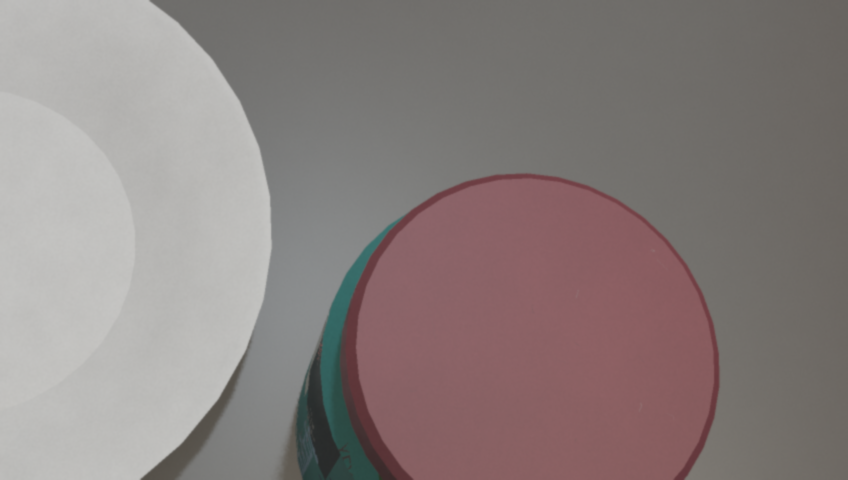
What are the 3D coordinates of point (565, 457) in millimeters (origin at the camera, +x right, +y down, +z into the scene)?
(29, 45, 292)

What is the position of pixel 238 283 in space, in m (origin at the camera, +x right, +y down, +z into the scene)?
(-0.049, 0.012, 0.373)

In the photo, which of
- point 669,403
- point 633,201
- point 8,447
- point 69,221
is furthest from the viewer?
point 633,201

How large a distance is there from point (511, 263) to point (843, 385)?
6.19 inches

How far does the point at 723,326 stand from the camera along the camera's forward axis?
0.414 m

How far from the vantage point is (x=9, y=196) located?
0.387 m

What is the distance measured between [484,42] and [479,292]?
0.150m

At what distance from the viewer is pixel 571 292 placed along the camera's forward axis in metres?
0.304

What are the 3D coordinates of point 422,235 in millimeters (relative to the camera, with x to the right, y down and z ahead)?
(0, -1, 302)

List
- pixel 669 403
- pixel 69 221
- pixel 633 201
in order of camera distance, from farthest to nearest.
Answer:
pixel 633 201 → pixel 69 221 → pixel 669 403

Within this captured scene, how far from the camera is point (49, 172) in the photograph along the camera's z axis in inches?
15.41

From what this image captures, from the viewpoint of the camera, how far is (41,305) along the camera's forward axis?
1.244 feet

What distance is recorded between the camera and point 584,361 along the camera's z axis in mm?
299

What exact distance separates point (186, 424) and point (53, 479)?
0.035 meters

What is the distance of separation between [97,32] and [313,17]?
0.066m

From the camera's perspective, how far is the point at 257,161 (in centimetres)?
38.3

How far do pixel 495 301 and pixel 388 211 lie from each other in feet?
0.372

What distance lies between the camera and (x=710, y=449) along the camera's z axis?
40.1cm

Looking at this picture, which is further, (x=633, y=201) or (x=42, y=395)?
(x=633, y=201)

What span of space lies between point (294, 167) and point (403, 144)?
3.3 centimetres

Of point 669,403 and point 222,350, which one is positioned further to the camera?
point 222,350

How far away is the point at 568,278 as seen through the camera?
0.305 meters

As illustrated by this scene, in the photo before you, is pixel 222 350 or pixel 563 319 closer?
pixel 563 319
